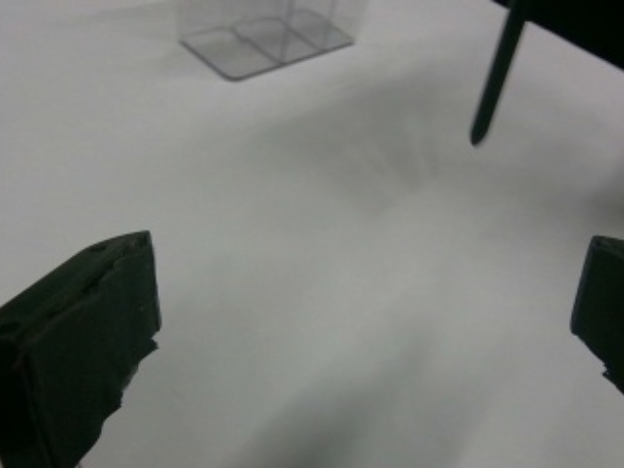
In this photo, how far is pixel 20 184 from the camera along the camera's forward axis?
188mm

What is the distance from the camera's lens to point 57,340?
0.203 feet

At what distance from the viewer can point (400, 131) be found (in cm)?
27.2

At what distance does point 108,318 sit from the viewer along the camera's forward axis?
74 millimetres

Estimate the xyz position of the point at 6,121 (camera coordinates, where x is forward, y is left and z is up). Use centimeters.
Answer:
(21.0, 14.8, 5.5)

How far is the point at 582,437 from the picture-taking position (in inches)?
6.41

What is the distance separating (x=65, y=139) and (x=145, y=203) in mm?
58

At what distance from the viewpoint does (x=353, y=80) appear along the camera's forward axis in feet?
0.983

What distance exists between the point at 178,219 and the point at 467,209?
0.154m

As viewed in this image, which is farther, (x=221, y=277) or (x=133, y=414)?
(x=221, y=277)

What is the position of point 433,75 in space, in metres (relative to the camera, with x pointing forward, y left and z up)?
(0.330, -0.096, 0.125)

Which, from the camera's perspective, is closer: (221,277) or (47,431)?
(47,431)

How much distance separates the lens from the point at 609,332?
0.244 ft

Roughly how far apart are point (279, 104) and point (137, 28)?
0.116 m

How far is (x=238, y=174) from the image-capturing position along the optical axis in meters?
0.218

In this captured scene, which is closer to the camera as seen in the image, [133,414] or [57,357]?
[57,357]
